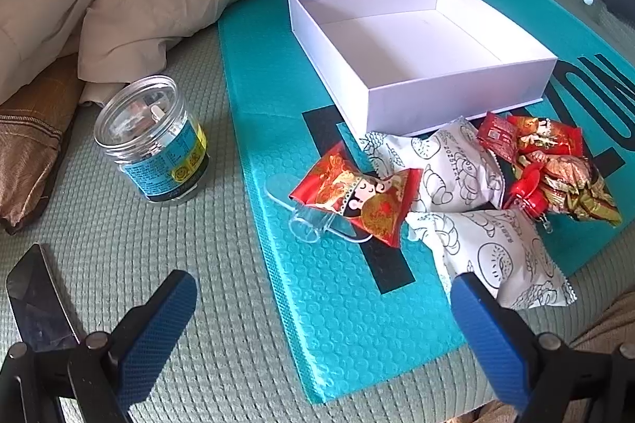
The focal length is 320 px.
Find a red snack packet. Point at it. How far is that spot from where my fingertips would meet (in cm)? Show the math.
Where the fingertips would meet: pixel (323, 263), depth ~ 13.1 cm
Red snack packet: pixel (376, 205), depth ~ 18.7 cm
Ahead = object depth - fingertip depth = 18.7 - 13.1 = 5.6 cm
Right of the fingertips ~ 3.1 cm
Down from the fingertips ~ -1.9 cm
Straight-line distance = sqrt(ahead**2 + right**2 + down**2) = sqrt(5.6**2 + 3.1**2 + (-1.9)**2) = 6.7 cm
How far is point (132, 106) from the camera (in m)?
0.23
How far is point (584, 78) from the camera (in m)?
0.32
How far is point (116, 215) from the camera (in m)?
0.24
